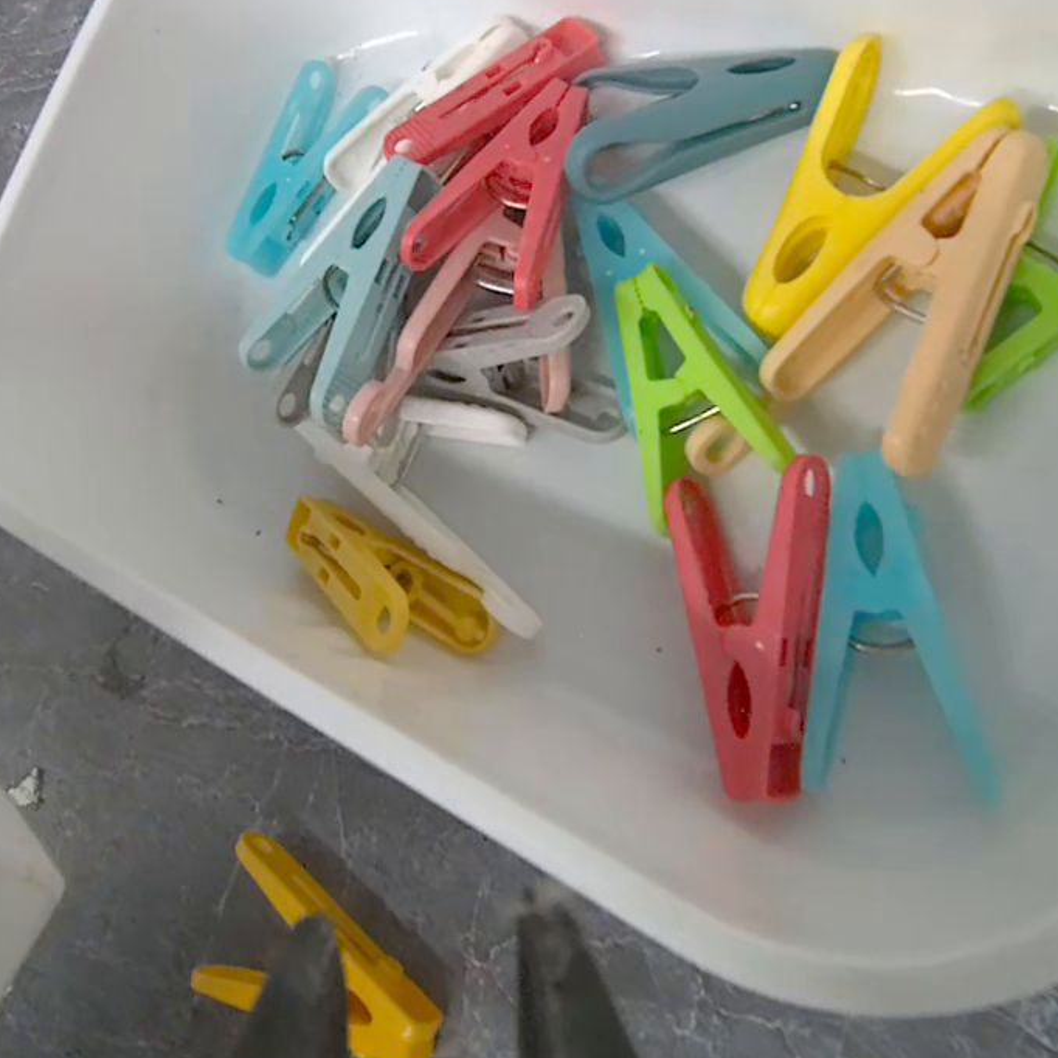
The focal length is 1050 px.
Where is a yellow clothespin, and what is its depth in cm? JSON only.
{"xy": [391, 591], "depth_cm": 21.1}
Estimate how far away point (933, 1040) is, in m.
0.17
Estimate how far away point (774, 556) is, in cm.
18.4
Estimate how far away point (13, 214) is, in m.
0.24
